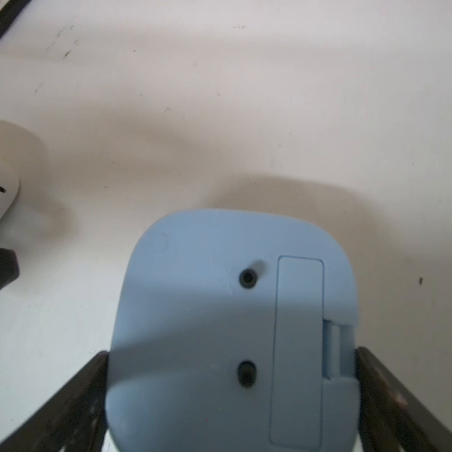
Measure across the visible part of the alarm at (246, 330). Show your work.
True size ≈ 7.9 cm
Edge pixels: (113, 330), (355, 330)
Apparent size = 355 - 113 = 242 px
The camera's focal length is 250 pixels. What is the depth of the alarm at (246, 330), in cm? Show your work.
Distance from the camera = focal length · true size / apparent size = 250 · 7.9 / 242 = 8.2 cm
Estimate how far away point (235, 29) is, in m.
0.206
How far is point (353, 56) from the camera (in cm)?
18.0
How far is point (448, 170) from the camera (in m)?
0.148
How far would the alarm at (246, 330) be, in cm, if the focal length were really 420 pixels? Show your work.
Distance from the camera = focal length · true size / apparent size = 420 · 7.9 / 242 = 13.7 cm
